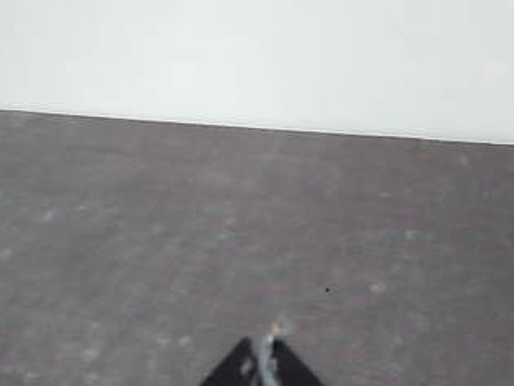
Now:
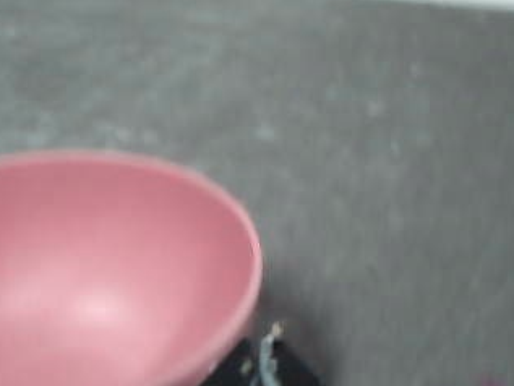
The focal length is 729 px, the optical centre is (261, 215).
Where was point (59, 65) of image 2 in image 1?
[96, 255]
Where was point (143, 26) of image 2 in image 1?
[164, 197]
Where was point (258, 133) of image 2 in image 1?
[279, 328]
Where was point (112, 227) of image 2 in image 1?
out of view
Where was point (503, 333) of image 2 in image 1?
out of view
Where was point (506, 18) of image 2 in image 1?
[487, 156]
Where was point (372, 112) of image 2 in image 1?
[375, 292]
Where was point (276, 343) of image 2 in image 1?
on the gripper
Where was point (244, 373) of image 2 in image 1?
on the gripper
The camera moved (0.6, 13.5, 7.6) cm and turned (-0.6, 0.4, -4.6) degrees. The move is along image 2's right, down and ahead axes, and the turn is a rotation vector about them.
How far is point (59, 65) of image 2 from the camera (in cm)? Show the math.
Match in image 1: (96, 255)
Lens distortion: small
With the camera's turn undone = (96, 255) rotated by (0.6, -0.4, 4.6) degrees = (88, 234)
Disparity in y = 234 - 65 = 169 px
Pixels from centre = 234 - 215 = 19 px
Depth = (focal length * move down - pixels from centre * move ahead) / disparity = (729 * 13.5 - 19 * 7.6) / 169 = (9841.5 - 144.4) / 169 = 9697.1 / 169 = 57.4 cm
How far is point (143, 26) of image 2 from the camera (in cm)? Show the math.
Match in image 1: (164, 197)
Lens distortion: small
With the camera's turn undone = (164, 197) rotated by (0.6, -0.4, 4.6) degrees = (161, 181)
Disparity in y = 181 - 26 = 155 px
Pixels from centre = 181 - 215 = -34 px
Depth = (focal length * move down - pixels from centre * move ahead) / disparity = (729 * 13.5 - (-34) * 7.6) / 155 = (9841.5 - (-258.4)) / 155 = 10099.9 / 155 = 65.2 cm
